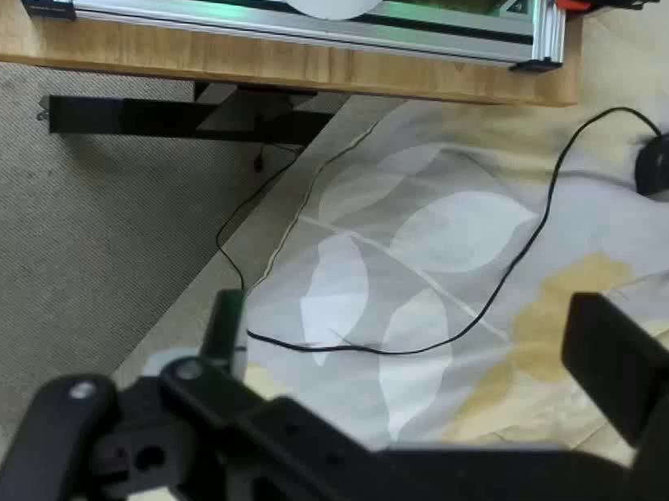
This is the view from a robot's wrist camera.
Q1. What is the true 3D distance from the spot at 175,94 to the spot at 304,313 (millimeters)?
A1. 739 mm

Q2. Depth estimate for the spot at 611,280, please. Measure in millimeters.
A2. 784 mm

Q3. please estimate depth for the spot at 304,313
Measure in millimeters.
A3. 705 mm

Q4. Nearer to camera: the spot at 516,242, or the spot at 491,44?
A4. The spot at 491,44

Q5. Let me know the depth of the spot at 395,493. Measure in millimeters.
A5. 75 mm

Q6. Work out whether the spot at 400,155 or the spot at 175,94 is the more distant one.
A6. The spot at 175,94

